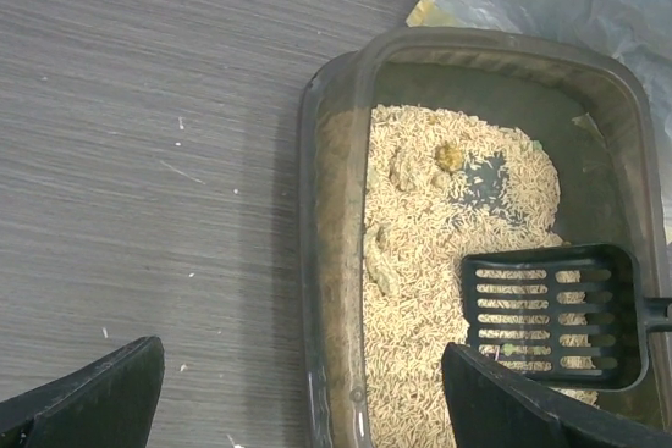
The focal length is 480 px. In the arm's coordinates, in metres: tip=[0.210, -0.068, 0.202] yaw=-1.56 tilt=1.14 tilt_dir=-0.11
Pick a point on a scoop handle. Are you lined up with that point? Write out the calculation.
Scoop handle: pixel (667, 314)
Going straight down, the gripper lands at: (235, 385)
Gap right in the picture ≈ 0.267 m
Gap up in the picture ≈ 0.045 m
Picture right, in the arm's axes = (cos(yaw), sin(yaw)) = (cos(-1.56), sin(-1.56)) = (0.011, -1.000)
Picture up, in the arm's axes = (-sin(yaw), cos(yaw)) = (1.000, 0.011)
Move = gap right * picture right + gap up * picture up = 0.267 * (0.011, -1.000) + 0.045 * (1.000, 0.011) = (0.048, -0.267) m
Goal = tip + move = (0.210, -0.068) + (0.048, -0.267) = (0.258, -0.335) m
Length of the move = sqrt(0.048^2 + (-0.267)^2) = 0.271 m
Lined up (within 0.02 m)? 0.271 >= 0.02, so no
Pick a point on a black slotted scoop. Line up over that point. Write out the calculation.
Black slotted scoop: pixel (561, 314)
Going straight down, the gripper lands at: (235, 385)
Gap right in the picture ≈ 0.230 m
Gap up in the picture ≈ 0.053 m
Picture right, in the arm's axes = (cos(yaw), sin(yaw)) = (cos(-1.56), sin(-1.56)) = (0.011, -1.000)
Picture up, in the arm's axes = (-sin(yaw), cos(yaw)) = (1.000, 0.011)
Move = gap right * picture right + gap up * picture up = 0.230 * (0.011, -1.000) + 0.053 * (1.000, 0.011) = (0.056, -0.229) m
Goal = tip + move = (0.210, -0.068) + (0.056, -0.229) = (0.266, -0.297) m
Length of the move = sqrt(0.056^2 + (-0.229)^2) = 0.236 m
Lined up to begin with (within 0.02 m)? 0.236 >= 0.02, so no
